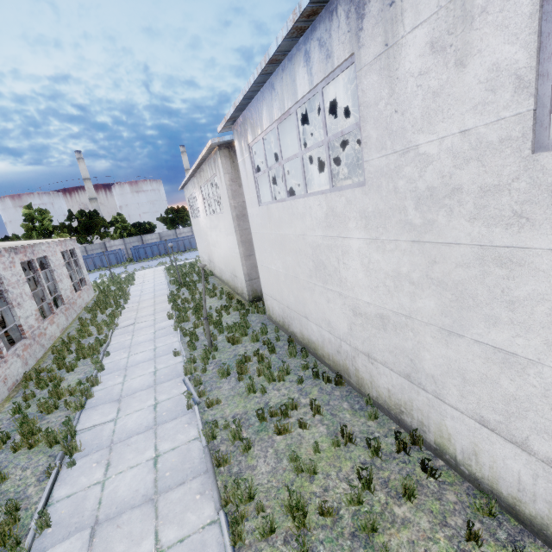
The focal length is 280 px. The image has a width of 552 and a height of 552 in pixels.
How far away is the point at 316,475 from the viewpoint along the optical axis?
16.5 ft

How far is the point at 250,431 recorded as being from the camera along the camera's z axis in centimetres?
630

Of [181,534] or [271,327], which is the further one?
[271,327]

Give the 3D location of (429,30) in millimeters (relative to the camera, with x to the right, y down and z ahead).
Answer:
(1864, -2988, 3361)

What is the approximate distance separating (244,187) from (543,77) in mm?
9243

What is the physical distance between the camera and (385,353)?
5582 mm

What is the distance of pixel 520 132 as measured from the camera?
2814 millimetres

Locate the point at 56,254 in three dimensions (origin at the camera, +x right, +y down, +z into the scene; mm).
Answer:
(-14154, -1363, 17797)

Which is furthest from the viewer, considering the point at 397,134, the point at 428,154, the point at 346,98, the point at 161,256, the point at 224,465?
the point at 161,256

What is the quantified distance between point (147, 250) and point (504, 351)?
4621 centimetres

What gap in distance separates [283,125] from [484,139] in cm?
941

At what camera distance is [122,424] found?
7242 millimetres

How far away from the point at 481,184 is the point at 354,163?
10.4 m

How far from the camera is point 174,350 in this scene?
10953mm

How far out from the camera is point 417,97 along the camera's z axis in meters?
3.70

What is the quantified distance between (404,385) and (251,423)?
356 centimetres

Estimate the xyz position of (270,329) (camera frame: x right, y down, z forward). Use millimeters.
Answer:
(-230, 2214, 11336)

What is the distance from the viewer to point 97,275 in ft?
117

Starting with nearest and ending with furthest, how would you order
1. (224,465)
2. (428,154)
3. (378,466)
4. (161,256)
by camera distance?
(428,154), (378,466), (224,465), (161,256)

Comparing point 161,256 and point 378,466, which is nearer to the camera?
point 378,466

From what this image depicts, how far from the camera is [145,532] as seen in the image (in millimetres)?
4574

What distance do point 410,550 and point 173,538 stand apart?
11.7ft
